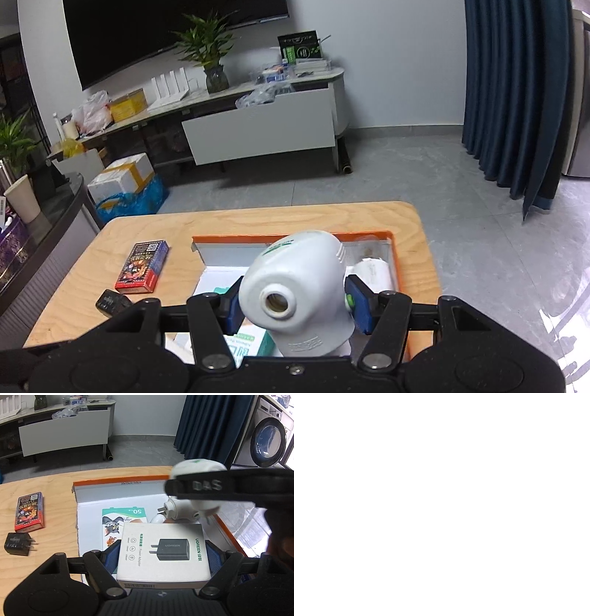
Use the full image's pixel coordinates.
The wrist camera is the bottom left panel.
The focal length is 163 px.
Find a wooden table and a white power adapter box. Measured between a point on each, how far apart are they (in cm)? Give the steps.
Wooden table: pixel (33, 487), depth ≈ 29.6 cm
White power adapter box: pixel (161, 553), depth ≈ 12.8 cm
Offset across the image ≈ 32.1 cm
Depth offset = 29.6 − 12.8 = 16.8 cm
Total distance = √(offset across the image² + depth offset²) = √(32.1² + 16.8²) = 36.2 cm
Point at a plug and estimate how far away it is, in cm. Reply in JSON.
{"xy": [198, 465], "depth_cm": 16.3}
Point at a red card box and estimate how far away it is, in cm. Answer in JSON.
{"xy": [29, 512], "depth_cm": 22.3}
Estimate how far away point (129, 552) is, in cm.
12.8
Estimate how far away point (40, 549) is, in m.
0.201
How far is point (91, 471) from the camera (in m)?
0.382
